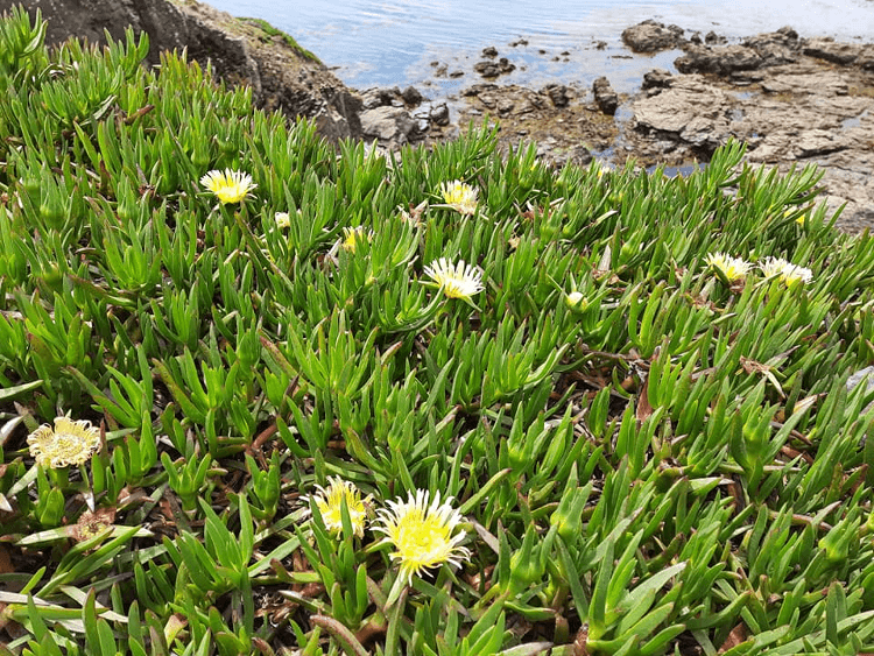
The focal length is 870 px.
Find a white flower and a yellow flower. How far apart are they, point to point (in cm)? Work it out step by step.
White flower: pixel (64, 443), depth ~ 81.0 cm
Yellow flower: pixel (422, 533), depth ~ 79.4 cm
Difference across the image ~ 34.4 cm
Depth difference = 81.0 - 79.4 = 1.6 cm
Total distance = sqrt(difference across the image**2 + depth difference**2) = sqrt(34.4**2 + 1.6**2) = 34.4 cm
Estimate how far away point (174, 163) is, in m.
1.007
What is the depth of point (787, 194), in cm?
108.6
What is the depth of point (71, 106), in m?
1.048
